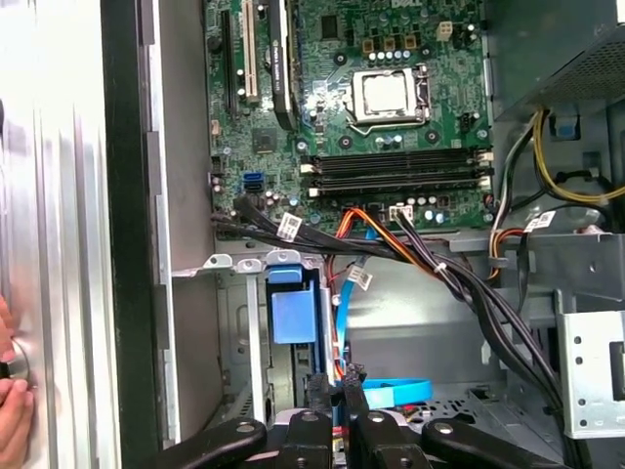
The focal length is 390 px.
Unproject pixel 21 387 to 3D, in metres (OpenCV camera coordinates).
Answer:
(-0.270, 0.138, 0.355)

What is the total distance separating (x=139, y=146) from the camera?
185mm

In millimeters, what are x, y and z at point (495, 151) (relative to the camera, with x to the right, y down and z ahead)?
(162, -77, 340)

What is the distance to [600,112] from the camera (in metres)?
0.337

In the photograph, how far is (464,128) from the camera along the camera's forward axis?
1.071ft

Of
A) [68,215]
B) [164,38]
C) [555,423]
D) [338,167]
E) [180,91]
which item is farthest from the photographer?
[68,215]

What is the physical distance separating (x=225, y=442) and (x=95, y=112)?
0.371 m

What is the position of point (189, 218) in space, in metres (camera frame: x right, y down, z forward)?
(-0.090, -0.015, 0.283)

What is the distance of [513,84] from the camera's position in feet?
1.000

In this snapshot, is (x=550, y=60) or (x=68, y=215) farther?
(x=68, y=215)

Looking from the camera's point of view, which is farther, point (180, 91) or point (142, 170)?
point (180, 91)

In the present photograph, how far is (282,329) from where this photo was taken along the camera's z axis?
0.197m

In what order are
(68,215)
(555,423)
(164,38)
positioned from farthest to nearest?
(68,215)
(164,38)
(555,423)

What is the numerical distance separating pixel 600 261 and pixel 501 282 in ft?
0.378

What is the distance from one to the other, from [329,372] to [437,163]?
0.673ft

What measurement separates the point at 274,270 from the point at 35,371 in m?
0.319

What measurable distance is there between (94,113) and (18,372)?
0.258 meters

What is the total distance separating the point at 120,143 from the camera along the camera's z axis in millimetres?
185

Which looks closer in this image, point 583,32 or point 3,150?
point 583,32

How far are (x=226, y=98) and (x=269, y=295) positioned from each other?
0.213 metres

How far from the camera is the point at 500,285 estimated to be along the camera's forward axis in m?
0.320

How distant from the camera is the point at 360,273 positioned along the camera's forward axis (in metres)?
0.300

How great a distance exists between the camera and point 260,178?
333 mm
